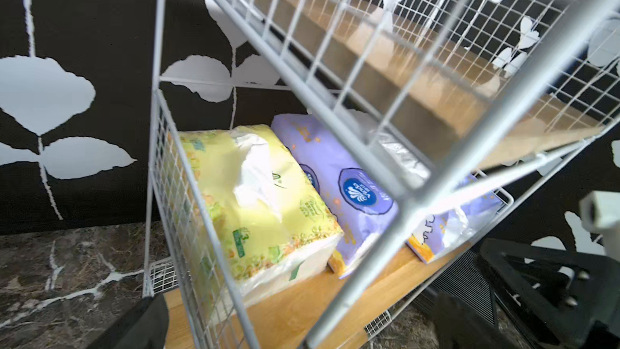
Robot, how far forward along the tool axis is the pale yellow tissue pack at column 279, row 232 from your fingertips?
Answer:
6.4cm
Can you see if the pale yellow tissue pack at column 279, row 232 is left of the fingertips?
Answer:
yes
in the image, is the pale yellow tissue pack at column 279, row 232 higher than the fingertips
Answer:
yes
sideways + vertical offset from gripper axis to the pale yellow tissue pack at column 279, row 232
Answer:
1.6cm left, 2.4cm down
